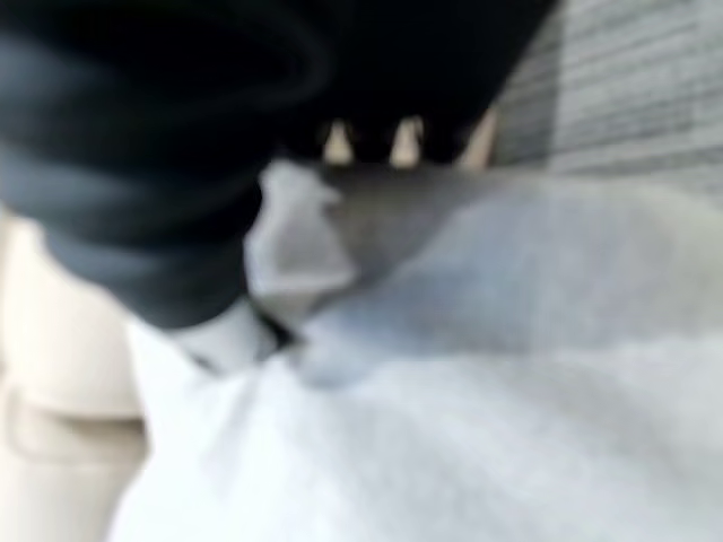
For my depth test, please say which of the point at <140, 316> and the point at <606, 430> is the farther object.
point at <606, 430>

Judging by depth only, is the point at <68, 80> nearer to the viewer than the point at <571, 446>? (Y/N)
Y

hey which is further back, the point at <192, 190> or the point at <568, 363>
point at <568, 363>

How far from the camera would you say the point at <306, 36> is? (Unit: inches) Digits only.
2.2

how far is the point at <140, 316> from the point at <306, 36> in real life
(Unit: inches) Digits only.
3.4

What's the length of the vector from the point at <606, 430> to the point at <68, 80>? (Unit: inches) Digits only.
6.6

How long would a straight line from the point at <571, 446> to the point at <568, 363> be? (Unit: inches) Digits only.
1.3

